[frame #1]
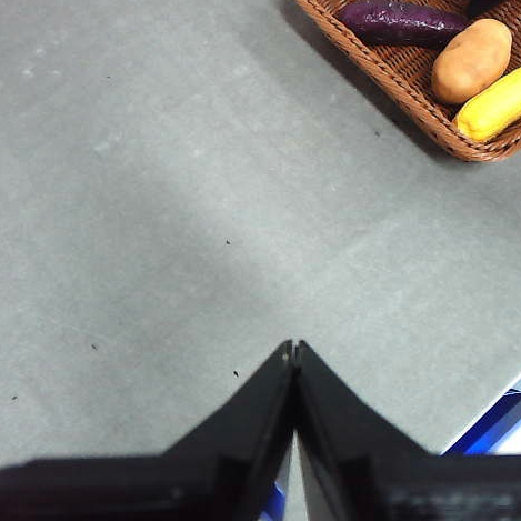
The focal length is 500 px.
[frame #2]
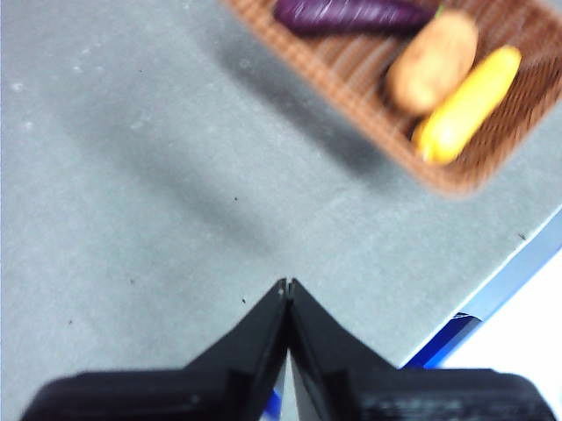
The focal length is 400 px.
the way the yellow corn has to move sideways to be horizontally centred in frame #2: left.
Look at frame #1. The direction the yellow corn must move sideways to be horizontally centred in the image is left.
